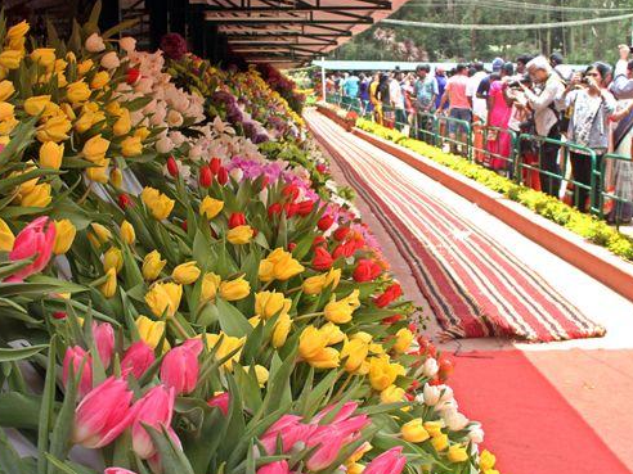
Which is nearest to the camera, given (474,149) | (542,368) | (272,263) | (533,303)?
(272,263)

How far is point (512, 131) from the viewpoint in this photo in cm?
1238

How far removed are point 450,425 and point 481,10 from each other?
72533mm

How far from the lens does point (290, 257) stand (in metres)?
2.03

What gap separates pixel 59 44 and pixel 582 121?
28.7ft

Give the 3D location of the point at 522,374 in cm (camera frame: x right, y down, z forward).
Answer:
(108, 72, 558)

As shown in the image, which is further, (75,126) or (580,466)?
(580,466)

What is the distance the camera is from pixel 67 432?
1.25 metres

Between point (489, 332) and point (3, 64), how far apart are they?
4.69m

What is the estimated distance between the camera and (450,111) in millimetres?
18069

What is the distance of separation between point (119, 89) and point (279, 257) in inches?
30.5

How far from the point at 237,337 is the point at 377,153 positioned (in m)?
18.4

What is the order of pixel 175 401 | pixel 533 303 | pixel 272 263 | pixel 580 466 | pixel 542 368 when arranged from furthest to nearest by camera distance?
1. pixel 533 303
2. pixel 542 368
3. pixel 580 466
4. pixel 272 263
5. pixel 175 401

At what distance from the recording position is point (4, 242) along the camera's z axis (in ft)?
4.93

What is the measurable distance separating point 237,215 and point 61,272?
50 cm

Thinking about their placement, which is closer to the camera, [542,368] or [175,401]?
[175,401]

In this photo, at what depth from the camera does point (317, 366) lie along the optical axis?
1740 mm

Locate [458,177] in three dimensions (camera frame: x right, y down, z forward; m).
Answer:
(1.86, -0.77, 13.92)

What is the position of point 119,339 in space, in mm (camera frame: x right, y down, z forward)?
(-269, 140, 1456)

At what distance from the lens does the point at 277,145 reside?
488 cm

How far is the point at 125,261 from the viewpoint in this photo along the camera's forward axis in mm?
1778

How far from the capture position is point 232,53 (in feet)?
53.2

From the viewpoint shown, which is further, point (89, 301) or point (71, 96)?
point (71, 96)
